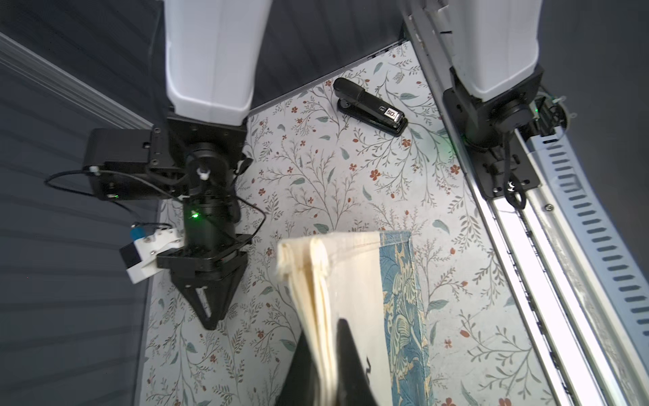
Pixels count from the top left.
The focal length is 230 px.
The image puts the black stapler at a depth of 16.3 inches.
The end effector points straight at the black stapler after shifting 3.3 inches right and 1.8 inches up.
